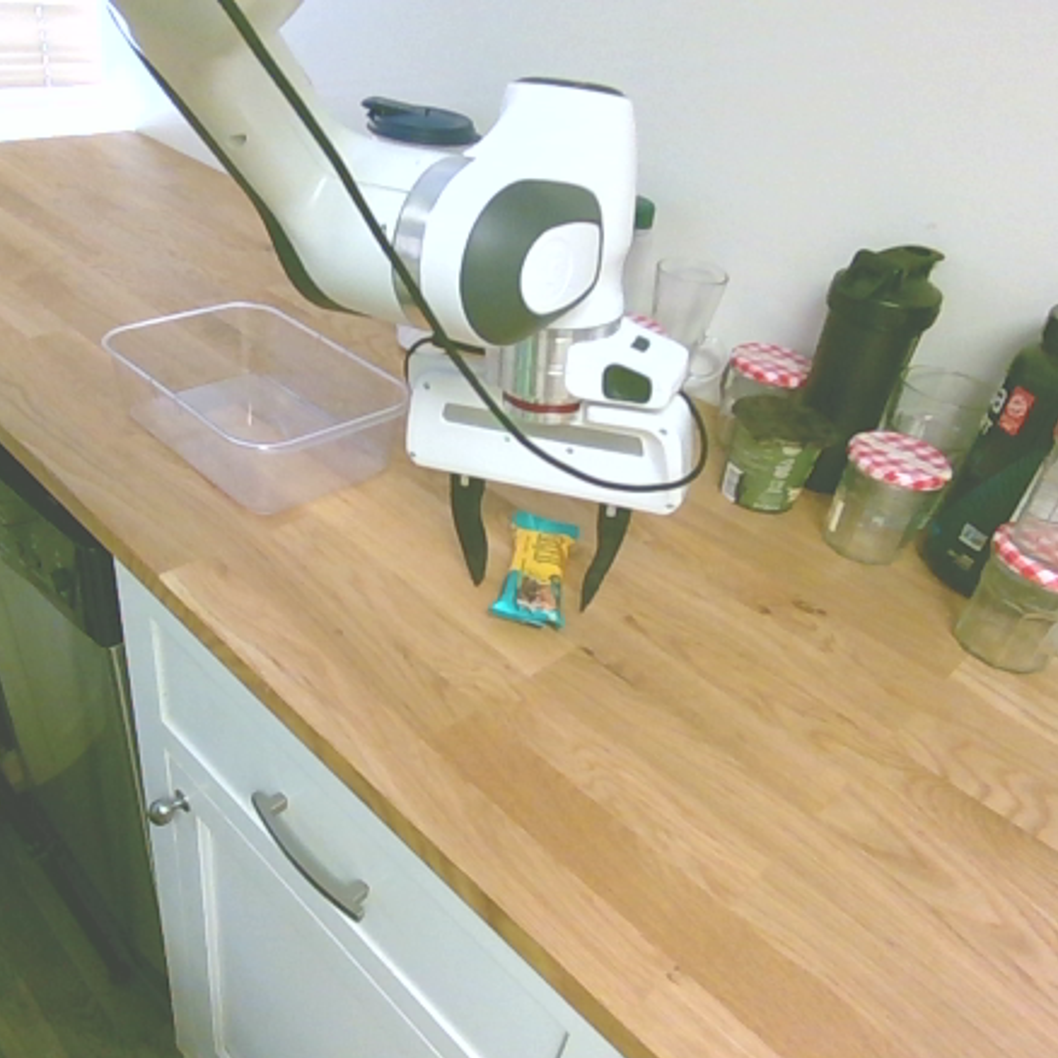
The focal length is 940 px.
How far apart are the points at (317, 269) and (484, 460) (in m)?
0.186
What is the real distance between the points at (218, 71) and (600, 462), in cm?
32.9
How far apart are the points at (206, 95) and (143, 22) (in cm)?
7.5
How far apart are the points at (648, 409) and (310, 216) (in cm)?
23.2
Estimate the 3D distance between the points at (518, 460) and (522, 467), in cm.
0.6
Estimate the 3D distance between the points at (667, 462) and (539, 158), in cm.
20.6
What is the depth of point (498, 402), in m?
0.634
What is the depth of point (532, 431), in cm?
63.7
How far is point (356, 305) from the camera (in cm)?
54.2
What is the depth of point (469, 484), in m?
0.685
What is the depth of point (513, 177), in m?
0.469
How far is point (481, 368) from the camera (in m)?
0.640
